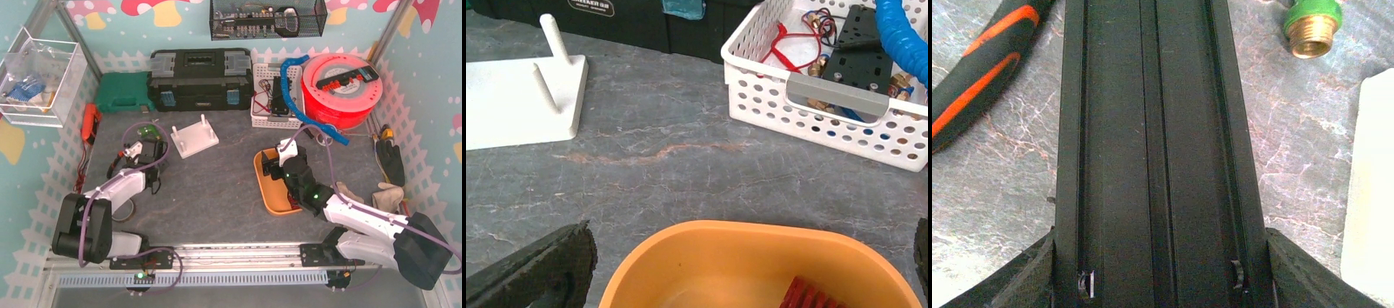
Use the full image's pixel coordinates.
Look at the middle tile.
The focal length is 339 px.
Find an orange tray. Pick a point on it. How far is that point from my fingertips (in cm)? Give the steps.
Where the fingertips would meet: pixel (745, 237), depth ~ 9.6 cm
Orange tray: pixel (683, 253), depth ~ 20.2 cm
Forward = object depth - fingertip depth = 20.2 - 9.6 = 10.6 cm
Right of the fingertips ~ -3.6 cm
Down from the fingertips ~ 4.6 cm
Straight-line distance = sqrt(forward**2 + right**2 + down**2) = sqrt(10.6**2 + (-3.6)**2 + 4.6**2) = 12.1 cm
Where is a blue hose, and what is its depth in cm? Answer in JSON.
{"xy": [901, 40], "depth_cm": 27.5}
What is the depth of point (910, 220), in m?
0.276
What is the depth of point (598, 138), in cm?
31.8
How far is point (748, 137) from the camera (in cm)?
32.9
